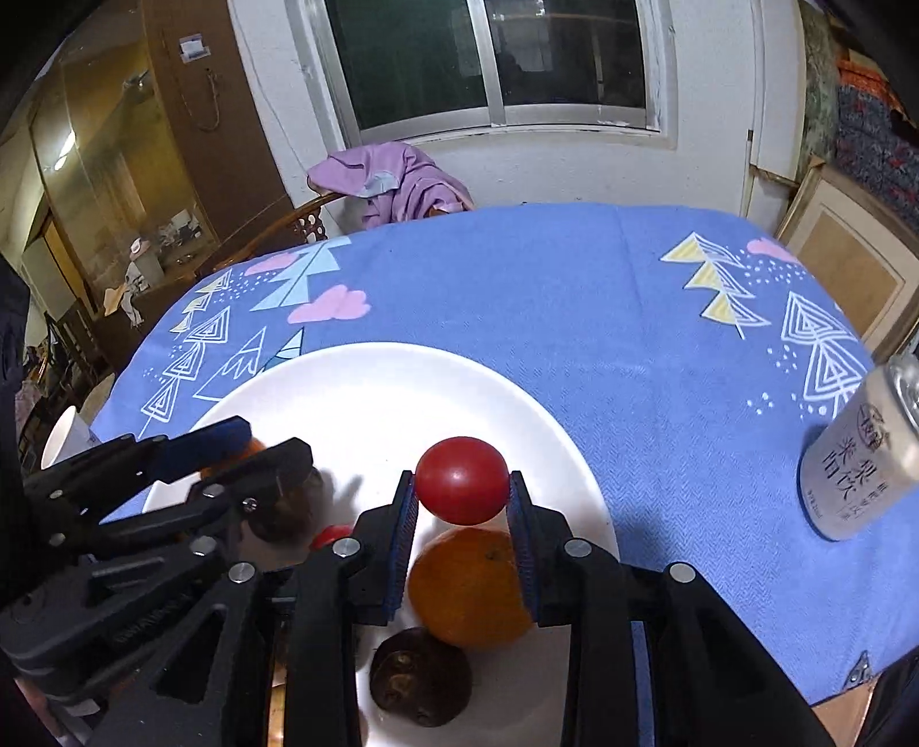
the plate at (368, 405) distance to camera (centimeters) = 20
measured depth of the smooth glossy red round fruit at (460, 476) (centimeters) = 11
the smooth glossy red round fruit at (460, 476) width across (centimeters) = 3
